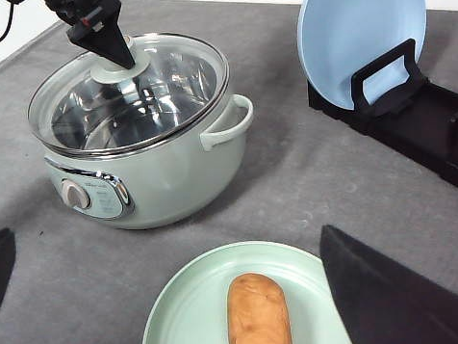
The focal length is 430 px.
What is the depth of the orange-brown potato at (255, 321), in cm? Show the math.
True size: about 5.0 cm
Endpoints: (228, 321), (289, 321)
Size in pixels = 289 - 228 = 61 px
Distance = focal length * true size / size in pixels = 430 * 5.0 / 61 = 35.2 cm
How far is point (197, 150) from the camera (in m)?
0.453
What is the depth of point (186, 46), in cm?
56.6
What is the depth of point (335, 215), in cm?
47.5
